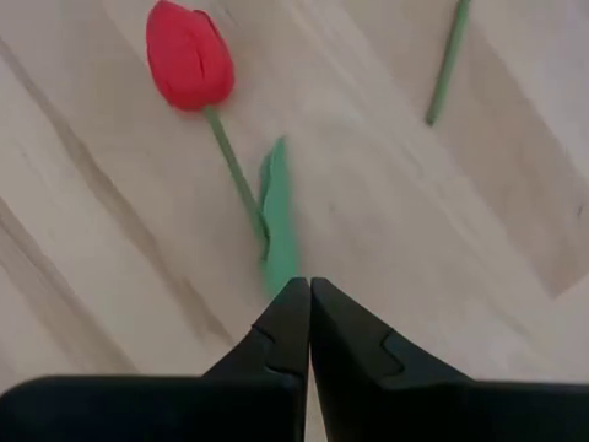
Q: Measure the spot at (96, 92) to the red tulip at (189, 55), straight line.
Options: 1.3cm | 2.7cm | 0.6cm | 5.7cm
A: 5.7cm
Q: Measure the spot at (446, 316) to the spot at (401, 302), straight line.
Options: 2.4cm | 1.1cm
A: 2.4cm
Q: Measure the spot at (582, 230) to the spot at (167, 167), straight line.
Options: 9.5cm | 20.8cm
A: 20.8cm
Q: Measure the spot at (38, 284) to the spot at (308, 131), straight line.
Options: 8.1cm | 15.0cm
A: 15.0cm
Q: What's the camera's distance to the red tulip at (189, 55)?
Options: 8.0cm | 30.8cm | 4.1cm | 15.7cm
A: 15.7cm
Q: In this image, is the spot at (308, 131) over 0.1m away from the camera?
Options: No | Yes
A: Yes
